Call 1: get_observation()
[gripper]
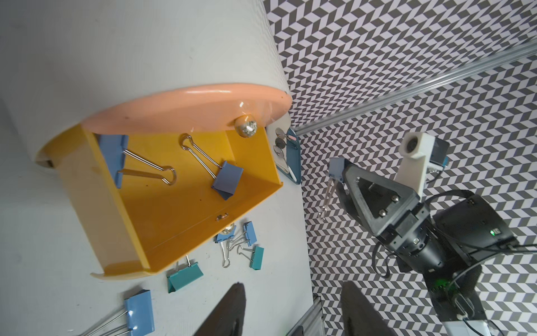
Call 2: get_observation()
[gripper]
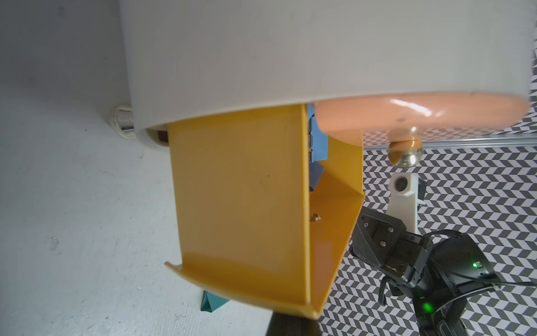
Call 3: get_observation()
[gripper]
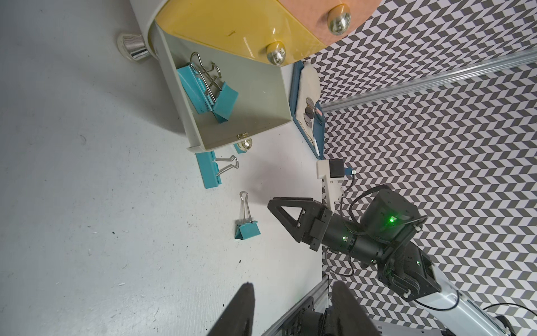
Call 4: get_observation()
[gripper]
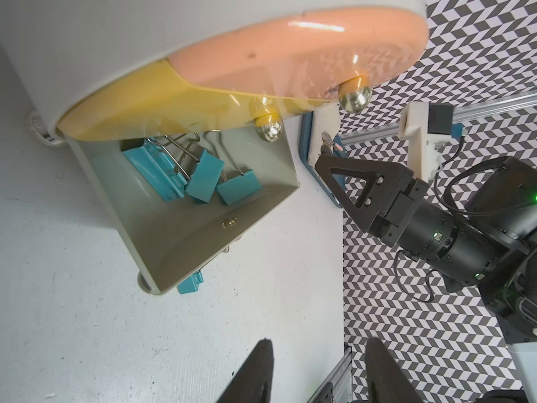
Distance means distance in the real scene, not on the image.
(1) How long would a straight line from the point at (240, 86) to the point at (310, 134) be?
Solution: about 49.6 centimeters
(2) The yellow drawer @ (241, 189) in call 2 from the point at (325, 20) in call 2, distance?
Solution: about 5.4 centimeters
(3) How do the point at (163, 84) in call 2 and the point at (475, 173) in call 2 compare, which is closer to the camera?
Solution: the point at (163, 84) in call 2
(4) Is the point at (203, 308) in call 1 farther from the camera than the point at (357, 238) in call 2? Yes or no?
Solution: yes
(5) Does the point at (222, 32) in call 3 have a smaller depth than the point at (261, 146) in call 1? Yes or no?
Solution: yes
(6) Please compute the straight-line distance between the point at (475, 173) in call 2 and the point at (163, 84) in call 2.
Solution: about 95.7 centimeters
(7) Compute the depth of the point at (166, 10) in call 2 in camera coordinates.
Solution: about 6.1 centimeters
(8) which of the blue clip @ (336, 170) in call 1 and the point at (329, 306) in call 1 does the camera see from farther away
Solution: the point at (329, 306) in call 1
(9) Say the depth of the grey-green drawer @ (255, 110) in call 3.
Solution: about 34.2 centimeters
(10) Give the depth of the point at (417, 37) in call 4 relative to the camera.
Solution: about 10.1 centimeters
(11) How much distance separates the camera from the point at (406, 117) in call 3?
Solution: about 77.0 centimeters
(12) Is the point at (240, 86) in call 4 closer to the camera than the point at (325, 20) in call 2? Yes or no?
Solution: no
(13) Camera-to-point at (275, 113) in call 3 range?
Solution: about 35.1 centimeters
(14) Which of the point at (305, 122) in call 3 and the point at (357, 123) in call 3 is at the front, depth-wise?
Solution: the point at (305, 122) in call 3
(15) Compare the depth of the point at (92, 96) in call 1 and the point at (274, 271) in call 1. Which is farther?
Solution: the point at (274, 271) in call 1
